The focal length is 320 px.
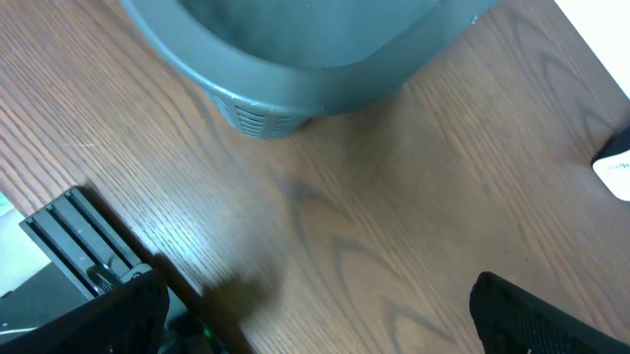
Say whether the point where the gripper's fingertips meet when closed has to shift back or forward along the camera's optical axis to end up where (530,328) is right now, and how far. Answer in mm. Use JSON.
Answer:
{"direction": "back", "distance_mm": 24}

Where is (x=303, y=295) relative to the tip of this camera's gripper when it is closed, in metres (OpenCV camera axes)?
(-0.016, 0.110, 0.294)

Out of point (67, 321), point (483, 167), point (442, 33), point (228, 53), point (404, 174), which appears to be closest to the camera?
point (67, 321)

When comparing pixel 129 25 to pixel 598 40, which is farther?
pixel 598 40

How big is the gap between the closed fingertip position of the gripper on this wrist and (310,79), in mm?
90

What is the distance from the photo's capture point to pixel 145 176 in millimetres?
366

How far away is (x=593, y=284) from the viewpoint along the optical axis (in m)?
0.485

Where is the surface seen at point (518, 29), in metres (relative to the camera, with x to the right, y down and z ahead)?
(0.328, -0.241, 0.517)

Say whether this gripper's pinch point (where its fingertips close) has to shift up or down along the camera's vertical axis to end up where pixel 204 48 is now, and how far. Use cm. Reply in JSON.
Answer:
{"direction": "up", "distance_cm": 8.7}

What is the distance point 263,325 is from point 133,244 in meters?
0.175

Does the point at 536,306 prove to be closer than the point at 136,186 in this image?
Yes

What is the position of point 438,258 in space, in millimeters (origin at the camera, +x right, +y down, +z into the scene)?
(165, 110, 434)

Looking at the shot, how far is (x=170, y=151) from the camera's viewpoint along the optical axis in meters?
0.376

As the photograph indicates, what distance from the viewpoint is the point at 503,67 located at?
1.641ft

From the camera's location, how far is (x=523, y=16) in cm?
52.3

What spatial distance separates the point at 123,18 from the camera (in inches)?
15.05

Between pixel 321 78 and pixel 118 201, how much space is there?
31.9 cm

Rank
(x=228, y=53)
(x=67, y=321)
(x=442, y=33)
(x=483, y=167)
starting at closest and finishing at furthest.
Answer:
(x=67, y=321) → (x=228, y=53) → (x=442, y=33) → (x=483, y=167)

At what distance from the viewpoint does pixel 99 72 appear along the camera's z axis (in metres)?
0.369

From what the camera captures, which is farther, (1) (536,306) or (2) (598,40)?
(2) (598,40)

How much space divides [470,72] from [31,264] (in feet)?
1.999

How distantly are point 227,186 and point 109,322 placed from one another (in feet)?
1.044

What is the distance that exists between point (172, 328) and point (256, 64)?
0.320m

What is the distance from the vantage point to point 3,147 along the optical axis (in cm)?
33.9

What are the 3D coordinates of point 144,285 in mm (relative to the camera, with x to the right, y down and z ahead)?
(-48, 30, 89)

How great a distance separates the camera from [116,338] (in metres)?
0.079

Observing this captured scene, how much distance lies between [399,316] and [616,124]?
0.501 metres
